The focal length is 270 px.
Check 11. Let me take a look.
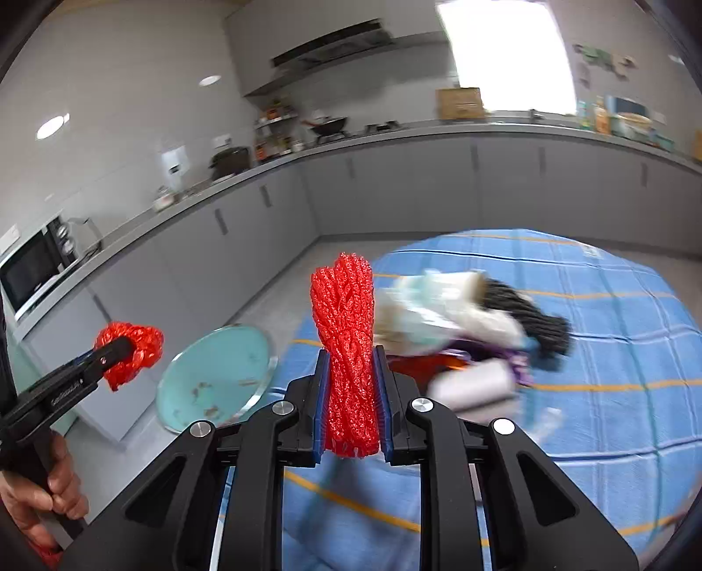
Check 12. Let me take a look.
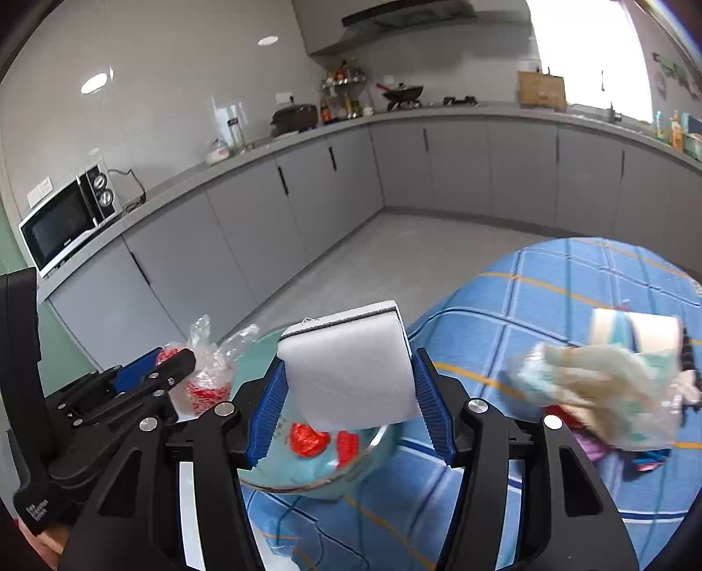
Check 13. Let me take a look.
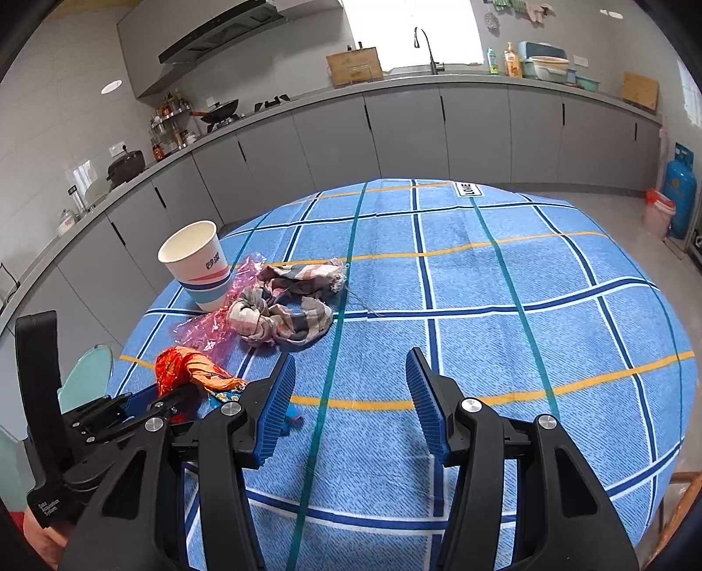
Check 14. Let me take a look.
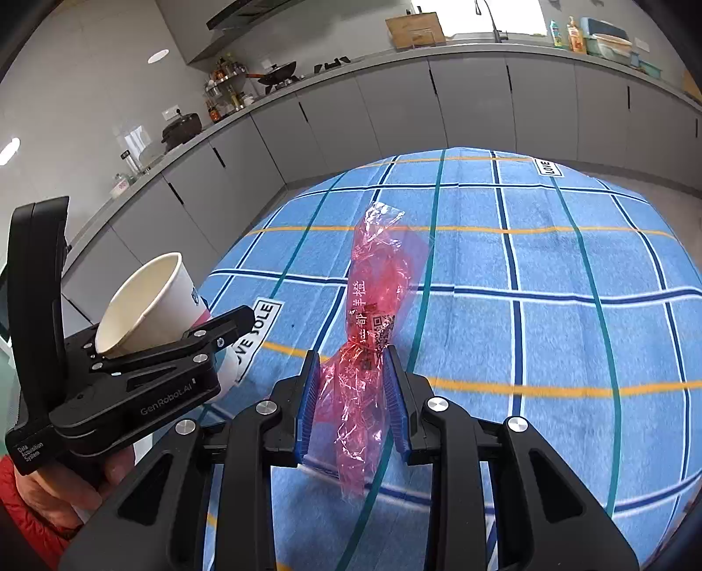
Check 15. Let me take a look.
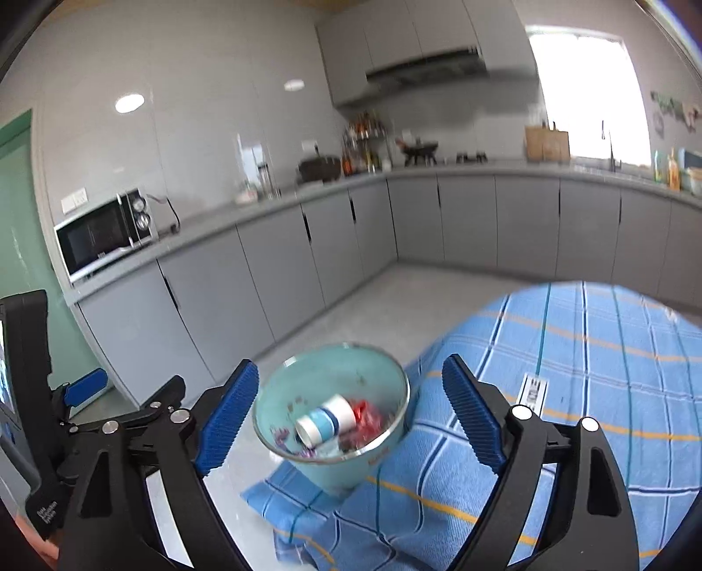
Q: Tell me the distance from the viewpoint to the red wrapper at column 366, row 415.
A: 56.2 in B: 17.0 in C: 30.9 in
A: B
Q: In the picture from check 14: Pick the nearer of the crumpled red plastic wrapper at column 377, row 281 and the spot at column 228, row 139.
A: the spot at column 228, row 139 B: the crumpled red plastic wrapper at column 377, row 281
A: B
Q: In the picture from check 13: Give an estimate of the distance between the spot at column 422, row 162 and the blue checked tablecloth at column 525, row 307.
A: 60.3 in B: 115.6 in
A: A
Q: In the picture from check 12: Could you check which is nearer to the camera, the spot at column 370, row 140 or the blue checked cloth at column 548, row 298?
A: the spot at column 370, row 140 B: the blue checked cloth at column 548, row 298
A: B
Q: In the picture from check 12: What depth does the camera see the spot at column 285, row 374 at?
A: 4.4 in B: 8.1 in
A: A
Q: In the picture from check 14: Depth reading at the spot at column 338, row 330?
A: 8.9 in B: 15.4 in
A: A
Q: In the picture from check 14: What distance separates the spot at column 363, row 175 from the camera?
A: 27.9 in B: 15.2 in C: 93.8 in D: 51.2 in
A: B
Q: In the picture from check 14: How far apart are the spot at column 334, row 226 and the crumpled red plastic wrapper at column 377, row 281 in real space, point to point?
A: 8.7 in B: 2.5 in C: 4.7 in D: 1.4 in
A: A
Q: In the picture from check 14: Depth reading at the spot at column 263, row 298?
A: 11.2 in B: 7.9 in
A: A
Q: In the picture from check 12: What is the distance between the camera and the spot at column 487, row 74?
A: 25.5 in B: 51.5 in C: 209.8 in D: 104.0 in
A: B
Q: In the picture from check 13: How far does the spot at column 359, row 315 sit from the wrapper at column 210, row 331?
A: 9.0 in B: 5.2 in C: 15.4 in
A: B
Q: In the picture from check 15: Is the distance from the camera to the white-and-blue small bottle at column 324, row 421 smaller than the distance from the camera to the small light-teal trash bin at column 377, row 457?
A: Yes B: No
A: B
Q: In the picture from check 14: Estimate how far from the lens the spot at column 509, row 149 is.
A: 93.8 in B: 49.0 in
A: B
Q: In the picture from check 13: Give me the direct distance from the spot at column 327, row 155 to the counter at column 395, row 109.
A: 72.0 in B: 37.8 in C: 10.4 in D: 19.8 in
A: D
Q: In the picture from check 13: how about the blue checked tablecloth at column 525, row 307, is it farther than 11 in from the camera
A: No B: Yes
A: A
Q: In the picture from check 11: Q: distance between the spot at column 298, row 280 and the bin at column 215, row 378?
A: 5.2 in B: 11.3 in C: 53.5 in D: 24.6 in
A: C
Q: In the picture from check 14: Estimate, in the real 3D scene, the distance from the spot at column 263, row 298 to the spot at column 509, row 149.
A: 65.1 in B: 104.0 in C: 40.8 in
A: A
